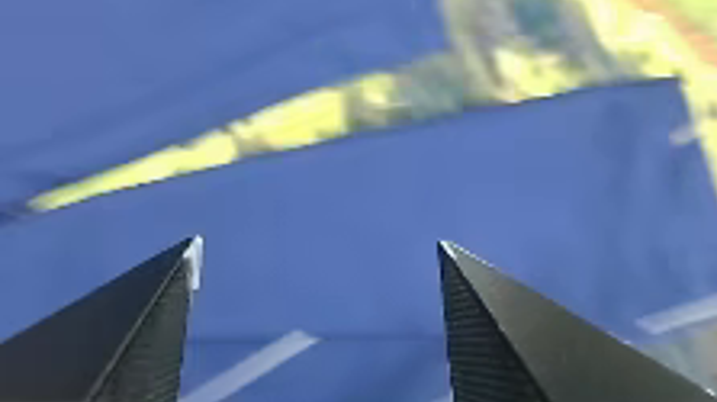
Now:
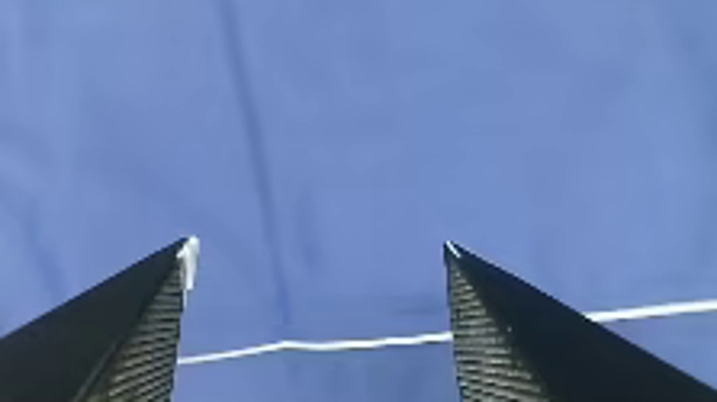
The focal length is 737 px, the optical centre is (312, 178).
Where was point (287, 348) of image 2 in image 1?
out of view
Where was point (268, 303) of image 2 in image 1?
out of view
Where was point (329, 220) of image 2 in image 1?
out of view
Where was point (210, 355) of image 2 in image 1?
out of view
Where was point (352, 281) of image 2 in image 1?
out of view
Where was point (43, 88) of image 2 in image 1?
out of view
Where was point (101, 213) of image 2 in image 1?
out of view
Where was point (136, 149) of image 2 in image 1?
out of view
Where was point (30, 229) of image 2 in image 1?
out of view
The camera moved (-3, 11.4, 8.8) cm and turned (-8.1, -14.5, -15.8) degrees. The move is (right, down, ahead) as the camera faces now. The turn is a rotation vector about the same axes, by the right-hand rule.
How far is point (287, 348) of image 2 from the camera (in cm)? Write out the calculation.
Same point in image 1: out of view, so can't triangulate
Depth by eye ≈ 34.8 cm
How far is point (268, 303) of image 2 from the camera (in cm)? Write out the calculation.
Same point in image 1: out of view, so can't triangulate
Depth by eye ≈ 34.9 cm
